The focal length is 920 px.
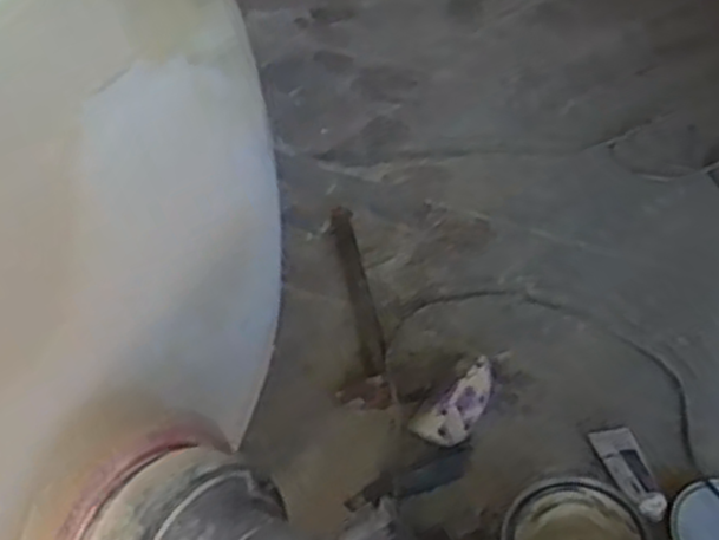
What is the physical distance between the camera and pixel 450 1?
200.7 centimetres

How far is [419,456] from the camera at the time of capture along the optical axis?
1.194 metres

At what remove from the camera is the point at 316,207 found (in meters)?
1.618

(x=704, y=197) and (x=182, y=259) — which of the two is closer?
(x=182, y=259)

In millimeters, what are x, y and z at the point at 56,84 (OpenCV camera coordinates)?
(-138, -85, 426)

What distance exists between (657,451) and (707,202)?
1.738ft

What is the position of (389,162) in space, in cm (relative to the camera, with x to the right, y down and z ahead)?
(5.4, -19.6, 166.3)

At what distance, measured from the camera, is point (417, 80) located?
1.801m

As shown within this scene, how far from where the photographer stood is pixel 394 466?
1.199m

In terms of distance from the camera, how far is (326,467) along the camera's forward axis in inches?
46.71

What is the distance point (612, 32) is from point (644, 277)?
750 millimetres

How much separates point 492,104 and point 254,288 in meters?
1.164

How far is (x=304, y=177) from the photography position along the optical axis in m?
1.645

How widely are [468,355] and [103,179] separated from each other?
886mm

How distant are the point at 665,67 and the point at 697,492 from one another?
1035mm

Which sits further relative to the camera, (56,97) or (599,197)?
(599,197)

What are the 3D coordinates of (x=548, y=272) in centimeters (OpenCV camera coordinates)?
(29.1, 0.3, 140.5)

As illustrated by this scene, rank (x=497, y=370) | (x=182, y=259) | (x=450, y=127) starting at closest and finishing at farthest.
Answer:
(x=182, y=259)
(x=497, y=370)
(x=450, y=127)

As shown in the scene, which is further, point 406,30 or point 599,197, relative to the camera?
point 406,30

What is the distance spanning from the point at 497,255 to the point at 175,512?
1072mm

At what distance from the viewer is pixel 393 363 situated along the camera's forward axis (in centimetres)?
129.5

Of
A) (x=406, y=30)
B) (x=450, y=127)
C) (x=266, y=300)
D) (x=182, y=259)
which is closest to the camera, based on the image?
(x=182, y=259)

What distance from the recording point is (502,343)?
51.90 inches
